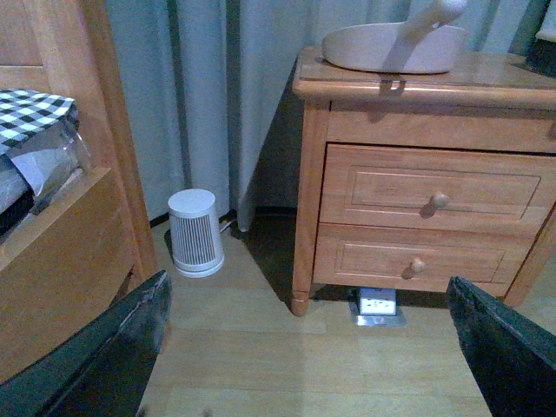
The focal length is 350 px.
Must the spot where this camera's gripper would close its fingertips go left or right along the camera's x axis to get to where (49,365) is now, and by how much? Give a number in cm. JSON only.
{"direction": "left", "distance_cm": 5.3}

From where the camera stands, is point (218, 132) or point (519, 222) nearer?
point (519, 222)

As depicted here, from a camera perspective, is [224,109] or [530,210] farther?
[224,109]

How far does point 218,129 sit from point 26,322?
62.9 centimetres

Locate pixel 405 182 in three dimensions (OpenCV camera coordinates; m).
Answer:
(0.209, -0.050, 0.567)

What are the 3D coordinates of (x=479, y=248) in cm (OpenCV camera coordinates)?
(36.7, 6.4, 62.4)

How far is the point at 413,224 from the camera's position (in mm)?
608

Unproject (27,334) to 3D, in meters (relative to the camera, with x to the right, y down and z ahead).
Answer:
(-0.232, 0.112, 0.318)

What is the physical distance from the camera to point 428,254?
25.28 inches

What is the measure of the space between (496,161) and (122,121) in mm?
570

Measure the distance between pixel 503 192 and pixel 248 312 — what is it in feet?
1.813

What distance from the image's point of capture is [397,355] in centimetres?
69.0

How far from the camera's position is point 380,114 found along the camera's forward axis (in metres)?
0.511

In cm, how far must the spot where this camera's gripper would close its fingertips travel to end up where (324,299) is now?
74.4

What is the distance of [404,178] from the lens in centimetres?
56.3

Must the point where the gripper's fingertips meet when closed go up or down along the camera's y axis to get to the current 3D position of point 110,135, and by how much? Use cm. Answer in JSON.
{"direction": "up", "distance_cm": 12.6}

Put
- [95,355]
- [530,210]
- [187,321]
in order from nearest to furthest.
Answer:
[95,355] < [530,210] < [187,321]

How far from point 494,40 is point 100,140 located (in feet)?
2.638

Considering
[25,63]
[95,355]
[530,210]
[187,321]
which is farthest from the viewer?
[187,321]

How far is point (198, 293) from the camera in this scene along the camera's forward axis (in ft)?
2.724

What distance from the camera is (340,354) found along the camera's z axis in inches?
27.30

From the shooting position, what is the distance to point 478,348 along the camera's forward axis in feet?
0.281

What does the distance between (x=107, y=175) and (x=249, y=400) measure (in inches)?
17.82

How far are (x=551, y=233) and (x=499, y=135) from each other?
8.62 inches

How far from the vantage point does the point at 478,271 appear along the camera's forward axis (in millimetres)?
654

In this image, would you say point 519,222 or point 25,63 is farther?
point 519,222

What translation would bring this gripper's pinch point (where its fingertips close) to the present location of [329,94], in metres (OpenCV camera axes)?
(0.064, -0.188, 0.381)
